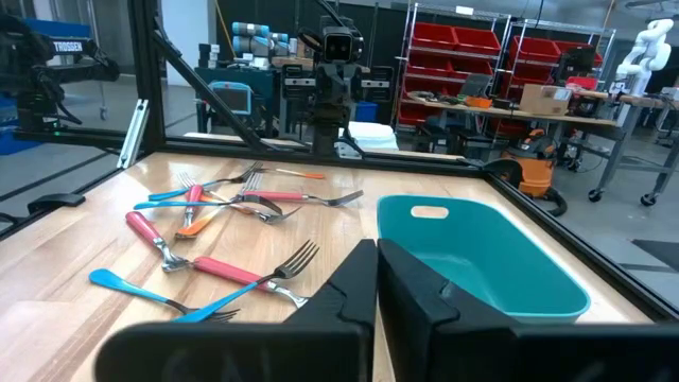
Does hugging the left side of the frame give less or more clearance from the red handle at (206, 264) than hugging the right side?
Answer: Less
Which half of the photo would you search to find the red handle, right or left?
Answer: Left
